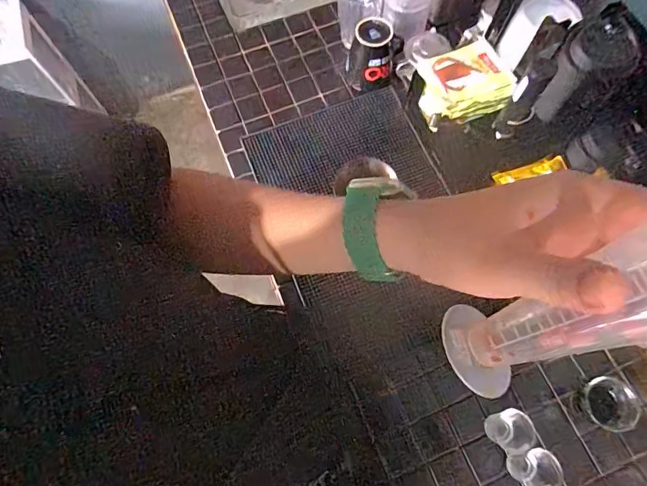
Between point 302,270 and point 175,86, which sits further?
point 175,86

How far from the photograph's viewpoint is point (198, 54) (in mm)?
812

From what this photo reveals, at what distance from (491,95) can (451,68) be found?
0.07 m

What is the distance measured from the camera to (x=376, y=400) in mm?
597

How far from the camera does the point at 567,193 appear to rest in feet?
0.64

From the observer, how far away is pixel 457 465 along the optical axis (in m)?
0.56

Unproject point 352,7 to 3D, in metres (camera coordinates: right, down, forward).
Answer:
(0.053, -0.434, 0.771)

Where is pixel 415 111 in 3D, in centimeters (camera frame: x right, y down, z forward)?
(16.1, -23.0, 73.3)

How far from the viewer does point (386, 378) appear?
0.61m

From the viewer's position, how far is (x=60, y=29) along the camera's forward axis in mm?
1439

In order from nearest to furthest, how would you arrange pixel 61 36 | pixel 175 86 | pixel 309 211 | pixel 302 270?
pixel 309 211
pixel 302 270
pixel 61 36
pixel 175 86

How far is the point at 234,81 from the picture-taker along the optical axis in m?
0.80

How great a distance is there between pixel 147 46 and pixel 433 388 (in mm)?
1601

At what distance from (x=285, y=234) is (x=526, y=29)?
1.822ft

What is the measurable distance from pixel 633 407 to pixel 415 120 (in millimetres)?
519

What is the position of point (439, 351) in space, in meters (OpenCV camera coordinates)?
(0.166, 0.154, 0.606)

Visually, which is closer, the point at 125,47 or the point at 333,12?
the point at 333,12

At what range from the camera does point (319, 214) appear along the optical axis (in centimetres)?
27.3

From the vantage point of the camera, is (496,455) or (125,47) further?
(125,47)

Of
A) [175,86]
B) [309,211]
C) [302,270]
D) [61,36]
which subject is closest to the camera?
[309,211]

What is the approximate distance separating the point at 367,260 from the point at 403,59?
606 mm

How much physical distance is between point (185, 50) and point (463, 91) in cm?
52.7

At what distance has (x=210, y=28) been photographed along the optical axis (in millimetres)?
846
